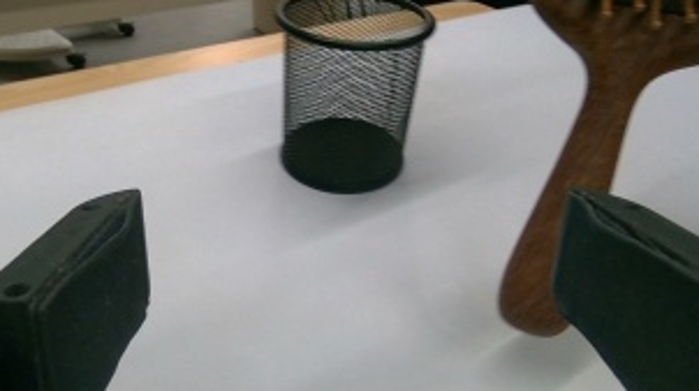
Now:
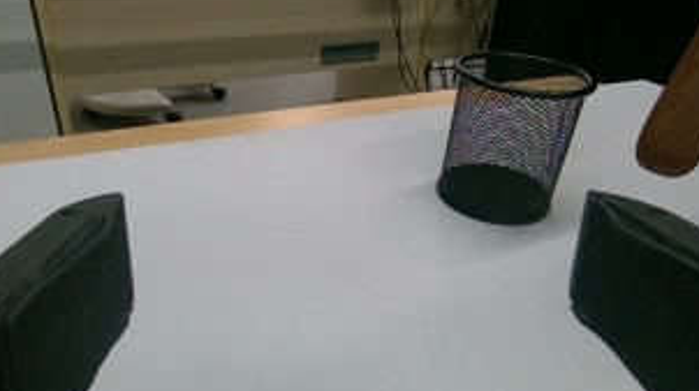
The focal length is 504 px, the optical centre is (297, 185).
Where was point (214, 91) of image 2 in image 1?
[121, 27]
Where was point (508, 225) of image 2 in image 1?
[350, 193]
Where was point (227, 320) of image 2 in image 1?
out of view
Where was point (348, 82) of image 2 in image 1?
[264, 10]
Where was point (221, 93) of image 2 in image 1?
[129, 30]
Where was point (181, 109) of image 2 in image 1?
[85, 50]
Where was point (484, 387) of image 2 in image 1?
out of view
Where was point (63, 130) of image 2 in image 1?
out of view
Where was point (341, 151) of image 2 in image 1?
[183, 112]
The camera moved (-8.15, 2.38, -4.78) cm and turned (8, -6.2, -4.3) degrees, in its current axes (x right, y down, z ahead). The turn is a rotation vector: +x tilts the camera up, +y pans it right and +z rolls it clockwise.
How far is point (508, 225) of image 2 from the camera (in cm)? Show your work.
Match in image 1: (350, 193)
Lens distortion: small
With the camera's turn undone = (350, 193) rotated by (-8, 6.2, 4.3) degrees = (404, 271)
Parallax in x = 404 - 508 = -104 px
Pixels from centre = 404 - 297 = 107 px
Depth = (focal length * move right - pixels from centre * move ahead) / parallax = (504 * (-8.15) - 107 * (-4.78)) / (-104) = (-4107.6 - (-511.46)) / (-104) = -3596.14 / (-104) = 34.6 cm
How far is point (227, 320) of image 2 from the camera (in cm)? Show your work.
Match in image 1: out of view, so can't triangulate
Estimated depth ≈ 26.2 cm
